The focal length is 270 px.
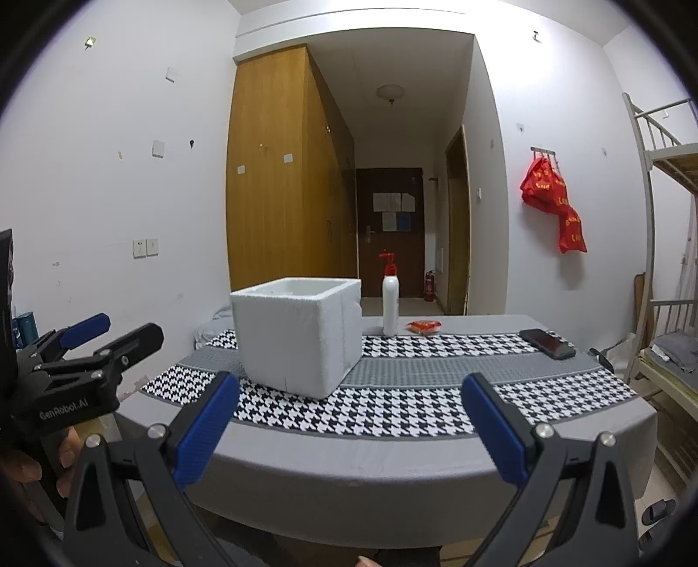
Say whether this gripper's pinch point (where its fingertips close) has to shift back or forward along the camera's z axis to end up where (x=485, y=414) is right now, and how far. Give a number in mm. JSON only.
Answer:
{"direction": "back", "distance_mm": 44}

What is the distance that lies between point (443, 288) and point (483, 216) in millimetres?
1617

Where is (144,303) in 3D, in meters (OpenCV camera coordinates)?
(-1.005, 0.031, 1.026)

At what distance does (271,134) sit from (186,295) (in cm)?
119.6

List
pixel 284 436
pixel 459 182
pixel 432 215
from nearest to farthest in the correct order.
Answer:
1. pixel 284 436
2. pixel 459 182
3. pixel 432 215

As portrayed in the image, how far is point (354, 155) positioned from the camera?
3.844 meters

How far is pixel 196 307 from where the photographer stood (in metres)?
1.437

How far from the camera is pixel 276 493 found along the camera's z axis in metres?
0.254

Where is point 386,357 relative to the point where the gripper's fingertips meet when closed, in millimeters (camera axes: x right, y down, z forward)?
(75, 89, 409)

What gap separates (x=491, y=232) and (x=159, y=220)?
2.060 meters

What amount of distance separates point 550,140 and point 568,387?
1710 millimetres

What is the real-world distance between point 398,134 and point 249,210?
3085mm

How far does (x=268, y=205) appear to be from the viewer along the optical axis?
1653mm

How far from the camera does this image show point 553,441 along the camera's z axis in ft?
0.184

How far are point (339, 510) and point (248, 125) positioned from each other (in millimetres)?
2098

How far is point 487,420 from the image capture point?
8.3cm

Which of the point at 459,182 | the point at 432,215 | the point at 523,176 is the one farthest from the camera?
the point at 432,215

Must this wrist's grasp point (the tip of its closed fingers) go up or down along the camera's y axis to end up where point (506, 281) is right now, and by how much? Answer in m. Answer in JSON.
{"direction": "up", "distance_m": 0.128}

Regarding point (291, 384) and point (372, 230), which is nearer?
point (291, 384)

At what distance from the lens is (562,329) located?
1399mm

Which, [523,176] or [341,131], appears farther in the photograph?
[341,131]

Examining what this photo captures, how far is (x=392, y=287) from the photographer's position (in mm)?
623

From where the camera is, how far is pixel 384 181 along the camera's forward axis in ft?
12.704

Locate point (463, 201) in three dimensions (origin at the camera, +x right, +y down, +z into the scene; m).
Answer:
(1.289, -1.082, 2.696)

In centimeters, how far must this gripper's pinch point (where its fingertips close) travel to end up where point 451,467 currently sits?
22.1

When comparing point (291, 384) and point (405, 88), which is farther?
point (405, 88)

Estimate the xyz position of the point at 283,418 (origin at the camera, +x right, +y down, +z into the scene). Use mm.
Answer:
(-94, 174, 348)
